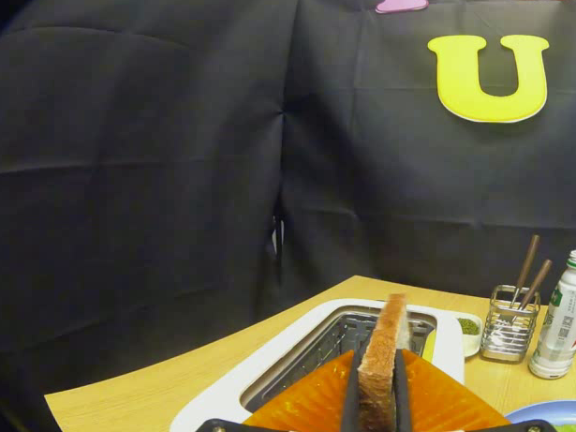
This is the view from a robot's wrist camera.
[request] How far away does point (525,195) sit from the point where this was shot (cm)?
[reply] ~55.1 centimeters.
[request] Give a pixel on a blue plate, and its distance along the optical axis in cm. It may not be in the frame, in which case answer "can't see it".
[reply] (567,414), 15.5 centimeters
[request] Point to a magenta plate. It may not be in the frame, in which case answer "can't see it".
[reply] can't see it
